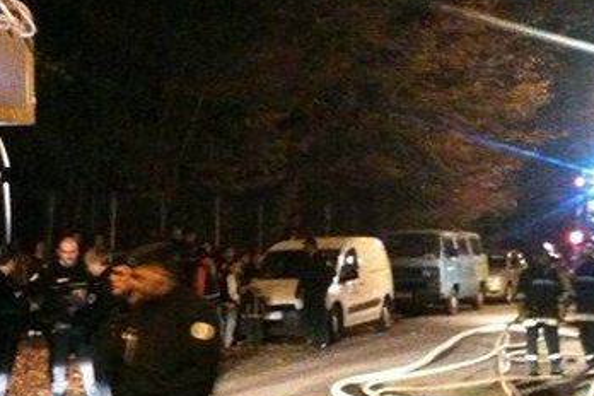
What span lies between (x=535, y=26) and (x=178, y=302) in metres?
23.7

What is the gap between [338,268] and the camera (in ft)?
65.3

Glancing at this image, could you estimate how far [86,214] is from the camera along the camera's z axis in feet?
68.1

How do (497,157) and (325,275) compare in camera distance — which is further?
(497,157)

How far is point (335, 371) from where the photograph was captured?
15.9 m

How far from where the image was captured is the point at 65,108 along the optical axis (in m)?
20.4

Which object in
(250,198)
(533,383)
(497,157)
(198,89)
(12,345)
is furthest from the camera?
(497,157)

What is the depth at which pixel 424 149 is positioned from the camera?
28020mm

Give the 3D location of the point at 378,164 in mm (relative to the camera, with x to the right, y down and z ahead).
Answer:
(1699, -700, 27291)

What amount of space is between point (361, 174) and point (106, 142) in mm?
8634

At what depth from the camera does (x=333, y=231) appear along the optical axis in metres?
30.9

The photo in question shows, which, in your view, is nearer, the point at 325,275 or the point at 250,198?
the point at 325,275

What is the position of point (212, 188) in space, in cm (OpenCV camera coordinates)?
(-156, -17, 2378)

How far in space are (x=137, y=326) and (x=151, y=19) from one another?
47.4 feet

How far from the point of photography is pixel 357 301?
68.0ft

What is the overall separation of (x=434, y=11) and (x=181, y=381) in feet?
72.7

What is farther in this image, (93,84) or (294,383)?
(93,84)

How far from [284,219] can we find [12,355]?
1714 cm

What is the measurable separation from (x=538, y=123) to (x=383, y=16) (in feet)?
45.1

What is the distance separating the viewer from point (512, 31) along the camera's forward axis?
28.5 metres

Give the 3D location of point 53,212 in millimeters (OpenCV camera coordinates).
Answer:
(-3659, 219, 19295)

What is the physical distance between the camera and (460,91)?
27343mm

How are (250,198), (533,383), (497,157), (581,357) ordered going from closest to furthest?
(533,383)
(581,357)
(250,198)
(497,157)
